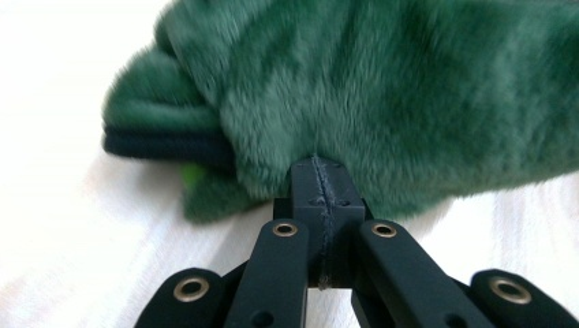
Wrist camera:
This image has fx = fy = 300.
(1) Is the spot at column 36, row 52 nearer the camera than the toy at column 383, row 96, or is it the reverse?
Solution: The toy at column 383, row 96 is nearer the lens.
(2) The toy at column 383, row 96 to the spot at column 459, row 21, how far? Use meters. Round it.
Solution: Straight line: 0.03 m.
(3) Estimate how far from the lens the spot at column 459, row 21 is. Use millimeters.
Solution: 88 mm.
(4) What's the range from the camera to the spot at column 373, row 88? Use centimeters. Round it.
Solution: That's 10 cm.
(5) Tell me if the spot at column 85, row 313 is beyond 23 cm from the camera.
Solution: No.
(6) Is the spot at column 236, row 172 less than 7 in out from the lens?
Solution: Yes.
